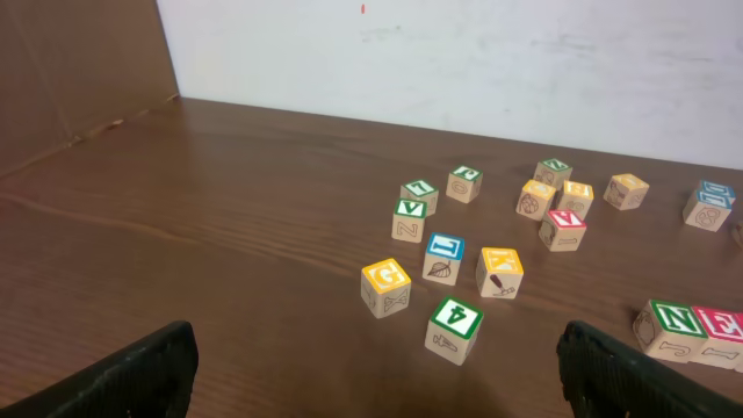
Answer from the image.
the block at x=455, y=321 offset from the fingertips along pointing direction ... 131 millimeters
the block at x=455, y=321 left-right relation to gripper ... Right
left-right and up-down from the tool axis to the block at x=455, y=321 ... 57 millimeters to the right / 113 millimeters down
